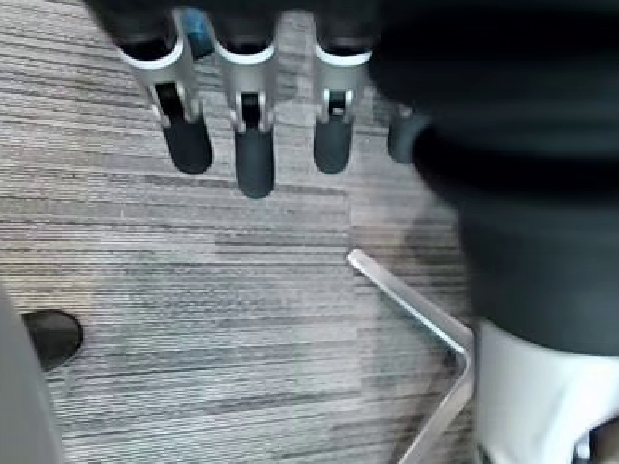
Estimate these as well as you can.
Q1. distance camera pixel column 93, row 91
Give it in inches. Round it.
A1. 23 inches.

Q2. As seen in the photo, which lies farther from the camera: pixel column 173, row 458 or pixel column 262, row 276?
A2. Pixel column 262, row 276.

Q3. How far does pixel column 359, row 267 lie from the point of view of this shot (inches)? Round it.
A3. 26 inches.

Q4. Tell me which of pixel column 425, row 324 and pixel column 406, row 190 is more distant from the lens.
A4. Pixel column 406, row 190.

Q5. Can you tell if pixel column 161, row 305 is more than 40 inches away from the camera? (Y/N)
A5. N.

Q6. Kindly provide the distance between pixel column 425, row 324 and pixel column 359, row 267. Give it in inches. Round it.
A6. 5 inches.

